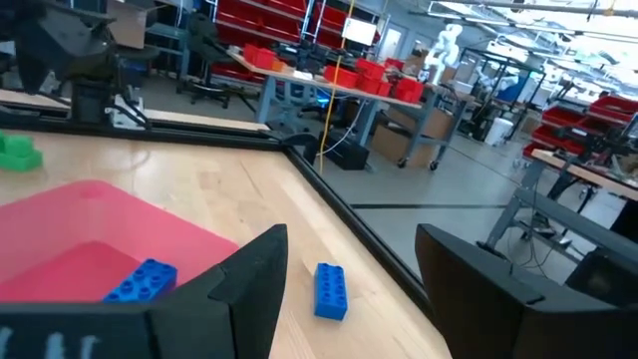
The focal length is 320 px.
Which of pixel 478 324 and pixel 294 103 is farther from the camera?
pixel 294 103

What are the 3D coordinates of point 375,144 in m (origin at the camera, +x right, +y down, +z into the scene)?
(0.682, -0.470, 4.036)

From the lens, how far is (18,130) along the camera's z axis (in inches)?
19.30

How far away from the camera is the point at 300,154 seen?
733 mm

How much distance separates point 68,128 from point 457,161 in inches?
197.51

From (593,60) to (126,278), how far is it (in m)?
5.960

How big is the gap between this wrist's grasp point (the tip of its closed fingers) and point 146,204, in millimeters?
269

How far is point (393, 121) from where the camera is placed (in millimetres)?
3928

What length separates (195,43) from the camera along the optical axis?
3.497 meters

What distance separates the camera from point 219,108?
362.6cm

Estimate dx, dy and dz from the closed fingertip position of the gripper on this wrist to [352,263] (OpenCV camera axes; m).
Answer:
(0.032, 0.091, 0.323)

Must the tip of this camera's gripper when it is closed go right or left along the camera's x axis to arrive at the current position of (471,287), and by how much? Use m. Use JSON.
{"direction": "right", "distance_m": 0.024}

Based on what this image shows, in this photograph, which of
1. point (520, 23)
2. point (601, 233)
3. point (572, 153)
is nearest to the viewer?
point (601, 233)

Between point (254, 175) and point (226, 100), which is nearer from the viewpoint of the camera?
point (254, 175)

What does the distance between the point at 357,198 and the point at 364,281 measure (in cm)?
229.8

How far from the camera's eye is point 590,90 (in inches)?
175.98

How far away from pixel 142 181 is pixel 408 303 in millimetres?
398

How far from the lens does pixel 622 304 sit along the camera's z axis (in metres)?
1.725

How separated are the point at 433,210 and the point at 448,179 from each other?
118.6cm

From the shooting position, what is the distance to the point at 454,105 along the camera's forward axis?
148.40 inches

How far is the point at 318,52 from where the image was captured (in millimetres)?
2733

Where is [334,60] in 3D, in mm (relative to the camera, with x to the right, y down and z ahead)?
(117, -1032, 2740)

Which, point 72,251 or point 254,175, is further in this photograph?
point 254,175

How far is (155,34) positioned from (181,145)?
3.861 metres

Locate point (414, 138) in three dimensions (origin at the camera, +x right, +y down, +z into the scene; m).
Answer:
(1.047, -0.488, 3.612)

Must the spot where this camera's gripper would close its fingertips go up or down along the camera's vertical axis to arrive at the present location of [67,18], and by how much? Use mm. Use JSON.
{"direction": "up", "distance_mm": 189}

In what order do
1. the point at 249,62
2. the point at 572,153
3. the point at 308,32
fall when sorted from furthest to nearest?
the point at 308,32 → the point at 572,153 → the point at 249,62
